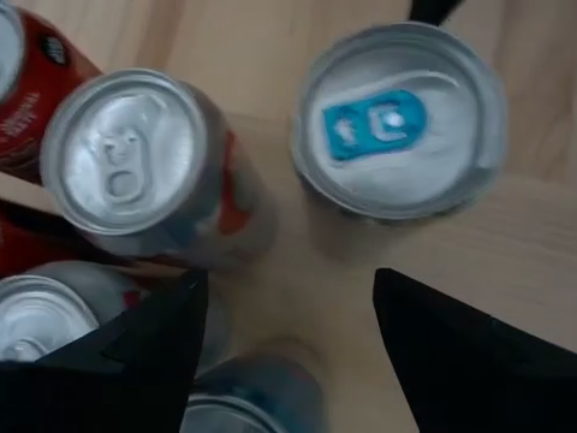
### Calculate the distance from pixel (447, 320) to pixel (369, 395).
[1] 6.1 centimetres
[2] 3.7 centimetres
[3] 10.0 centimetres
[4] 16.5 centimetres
4

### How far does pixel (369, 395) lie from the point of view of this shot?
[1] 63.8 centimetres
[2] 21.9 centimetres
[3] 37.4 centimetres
2

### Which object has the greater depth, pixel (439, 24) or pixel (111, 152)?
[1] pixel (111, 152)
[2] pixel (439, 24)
2

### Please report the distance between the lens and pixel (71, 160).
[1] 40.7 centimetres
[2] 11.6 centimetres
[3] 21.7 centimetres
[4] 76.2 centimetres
2

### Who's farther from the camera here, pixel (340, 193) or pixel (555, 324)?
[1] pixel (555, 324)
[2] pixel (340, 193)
1

